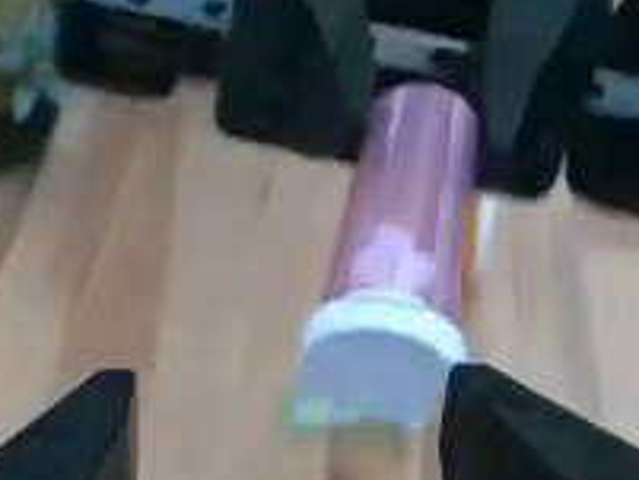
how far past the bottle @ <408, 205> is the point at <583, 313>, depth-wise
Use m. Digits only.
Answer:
0.382
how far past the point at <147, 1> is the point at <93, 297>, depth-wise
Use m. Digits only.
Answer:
0.255
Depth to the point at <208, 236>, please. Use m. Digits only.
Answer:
0.564
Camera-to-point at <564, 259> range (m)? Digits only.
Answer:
0.590
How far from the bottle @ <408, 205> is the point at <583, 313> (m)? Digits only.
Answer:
0.404
